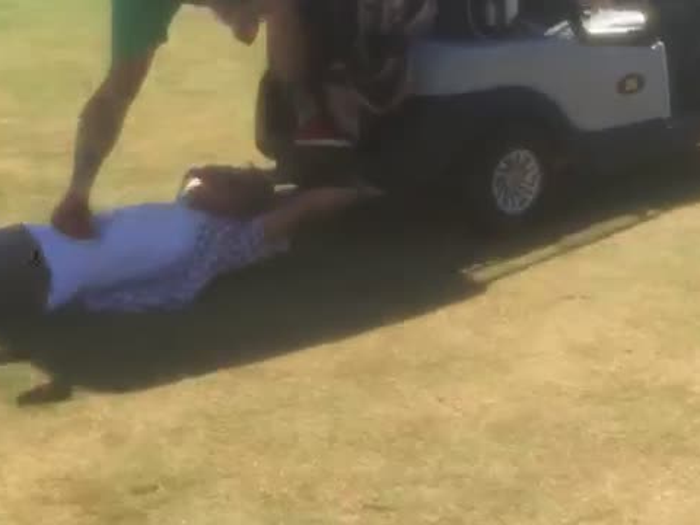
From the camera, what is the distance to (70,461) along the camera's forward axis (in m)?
4.28

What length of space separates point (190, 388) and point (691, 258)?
2.22 m

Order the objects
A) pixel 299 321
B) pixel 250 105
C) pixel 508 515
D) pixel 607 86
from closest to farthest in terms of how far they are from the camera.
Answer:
1. pixel 508 515
2. pixel 299 321
3. pixel 607 86
4. pixel 250 105

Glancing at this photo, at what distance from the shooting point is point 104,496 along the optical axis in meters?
4.06

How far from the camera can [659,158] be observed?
7413 millimetres

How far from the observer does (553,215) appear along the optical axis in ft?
21.7

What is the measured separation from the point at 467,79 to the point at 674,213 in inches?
46.9

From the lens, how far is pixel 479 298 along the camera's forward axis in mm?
5592

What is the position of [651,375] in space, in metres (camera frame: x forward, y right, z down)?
(4.84, 0.96, 0.36)

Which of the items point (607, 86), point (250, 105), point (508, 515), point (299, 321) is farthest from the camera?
point (250, 105)

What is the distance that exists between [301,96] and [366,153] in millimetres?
395

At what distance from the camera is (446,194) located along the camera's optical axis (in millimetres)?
6169

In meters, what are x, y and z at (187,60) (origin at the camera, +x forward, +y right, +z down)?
(10.26, -1.10, -1.37)

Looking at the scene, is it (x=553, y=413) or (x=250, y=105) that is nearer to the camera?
(x=553, y=413)

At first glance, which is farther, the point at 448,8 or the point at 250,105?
the point at 250,105

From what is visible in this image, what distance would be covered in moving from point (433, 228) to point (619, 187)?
3.67 feet

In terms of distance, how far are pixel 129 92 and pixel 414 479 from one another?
2.28 meters

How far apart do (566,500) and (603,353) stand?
1.10 m

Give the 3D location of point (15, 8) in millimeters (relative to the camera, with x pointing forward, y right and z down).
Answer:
(12580, -2793, -2124)

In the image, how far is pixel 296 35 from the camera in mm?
6106

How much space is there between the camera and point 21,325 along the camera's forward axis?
533cm

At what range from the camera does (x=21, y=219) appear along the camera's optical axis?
669cm

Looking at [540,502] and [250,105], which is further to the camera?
[250,105]
